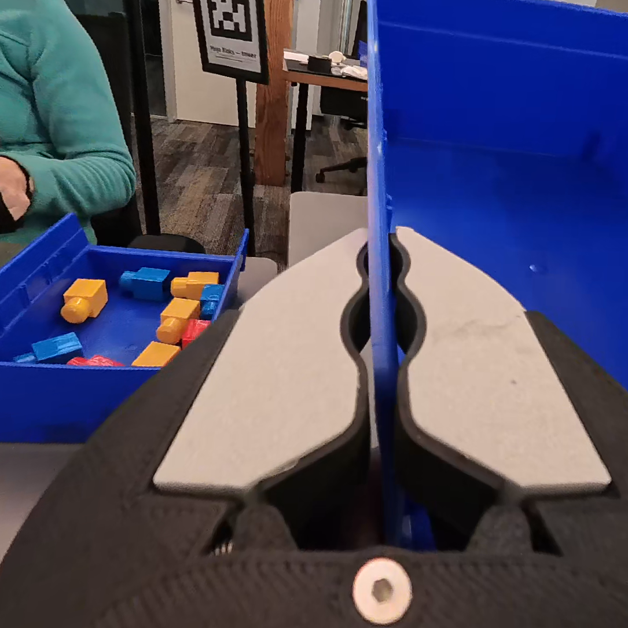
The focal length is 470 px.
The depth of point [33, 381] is 41.4 centimetres.
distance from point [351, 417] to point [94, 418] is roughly 42.0 centimetres
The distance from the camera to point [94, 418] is 44.4 centimetres.
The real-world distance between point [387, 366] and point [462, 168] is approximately 24.5 centimetres.
